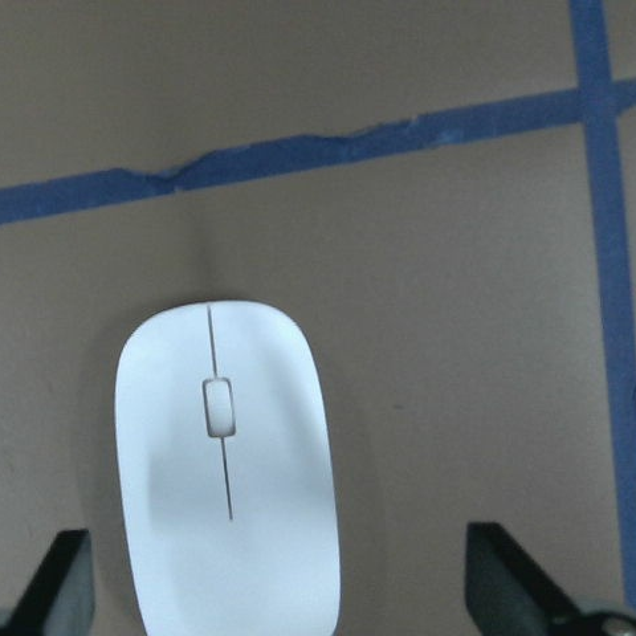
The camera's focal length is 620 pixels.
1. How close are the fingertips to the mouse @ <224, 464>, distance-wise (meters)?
About 0.02 m.
